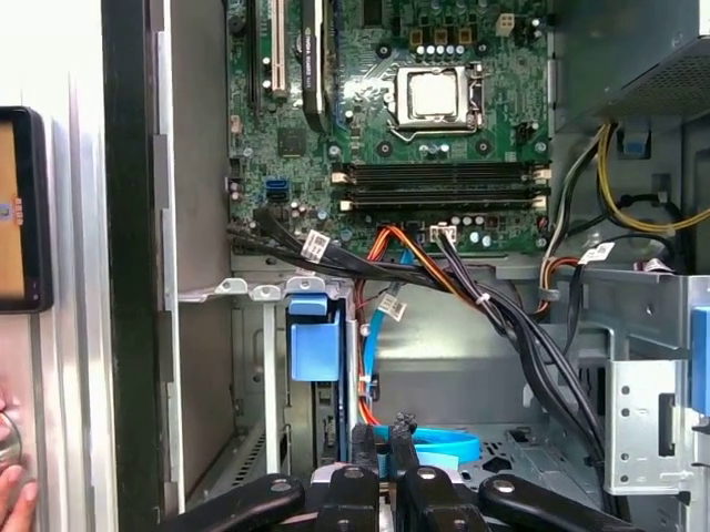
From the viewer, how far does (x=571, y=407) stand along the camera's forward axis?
235mm

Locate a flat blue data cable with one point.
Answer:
[443, 449]

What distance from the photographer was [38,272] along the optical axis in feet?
1.149

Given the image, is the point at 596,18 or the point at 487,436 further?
the point at 487,436

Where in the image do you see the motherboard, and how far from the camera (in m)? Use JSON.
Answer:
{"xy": [443, 143], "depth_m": 0.333}

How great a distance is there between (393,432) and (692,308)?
14.5 centimetres

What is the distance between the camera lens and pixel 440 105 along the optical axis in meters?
0.328

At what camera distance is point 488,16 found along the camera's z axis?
0.329m

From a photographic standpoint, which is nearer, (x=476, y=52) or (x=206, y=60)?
(x=206, y=60)

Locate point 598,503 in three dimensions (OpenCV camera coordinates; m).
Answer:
(0.145, 0.139, 0.258)

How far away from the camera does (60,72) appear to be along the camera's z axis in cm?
35.6

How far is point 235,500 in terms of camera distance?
3.91 inches

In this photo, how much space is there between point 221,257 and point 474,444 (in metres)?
0.212

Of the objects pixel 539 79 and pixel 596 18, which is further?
pixel 539 79

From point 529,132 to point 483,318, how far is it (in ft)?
0.487

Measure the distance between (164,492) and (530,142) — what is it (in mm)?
325

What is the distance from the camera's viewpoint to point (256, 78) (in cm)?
32.9

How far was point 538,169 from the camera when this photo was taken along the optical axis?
31.7cm

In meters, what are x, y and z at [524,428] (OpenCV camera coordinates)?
(0.138, 0.128, 0.355)
